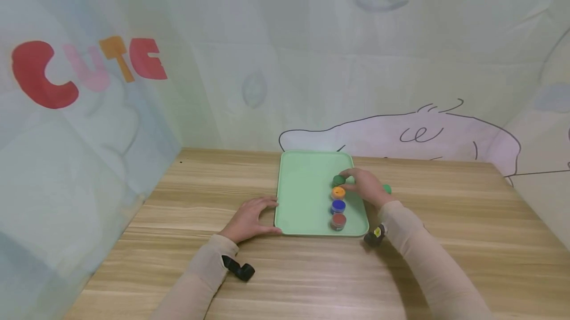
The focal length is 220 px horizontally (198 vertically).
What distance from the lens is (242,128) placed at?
0.64m

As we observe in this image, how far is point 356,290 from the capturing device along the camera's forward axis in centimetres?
41.6

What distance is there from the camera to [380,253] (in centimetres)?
46.5

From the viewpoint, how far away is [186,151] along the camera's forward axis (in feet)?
2.21

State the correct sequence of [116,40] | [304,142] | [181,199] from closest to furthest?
[116,40]
[181,199]
[304,142]

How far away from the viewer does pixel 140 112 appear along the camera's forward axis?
501 millimetres

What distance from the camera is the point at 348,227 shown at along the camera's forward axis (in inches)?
19.92

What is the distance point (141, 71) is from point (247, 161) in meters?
0.36

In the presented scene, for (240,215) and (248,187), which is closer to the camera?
(240,215)

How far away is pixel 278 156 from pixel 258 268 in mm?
356

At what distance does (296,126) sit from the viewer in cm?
63.2

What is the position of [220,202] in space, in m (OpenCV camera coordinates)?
(-0.188, 0.120, 0.555)

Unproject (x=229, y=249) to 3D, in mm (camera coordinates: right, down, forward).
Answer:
(-123, 191, 420)

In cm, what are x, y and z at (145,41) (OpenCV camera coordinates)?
(-32.3, -28.7, 47.4)

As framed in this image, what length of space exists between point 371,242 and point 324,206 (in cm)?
13.5

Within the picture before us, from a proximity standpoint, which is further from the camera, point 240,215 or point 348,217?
point 348,217

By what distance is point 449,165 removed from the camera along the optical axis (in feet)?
2.18

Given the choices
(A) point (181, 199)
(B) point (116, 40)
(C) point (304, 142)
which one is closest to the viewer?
(B) point (116, 40)

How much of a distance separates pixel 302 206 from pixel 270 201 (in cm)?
8.2

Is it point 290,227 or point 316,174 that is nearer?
point 290,227

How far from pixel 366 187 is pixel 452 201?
0.26 metres

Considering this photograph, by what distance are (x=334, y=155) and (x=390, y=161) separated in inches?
7.09

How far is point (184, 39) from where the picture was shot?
1.565ft
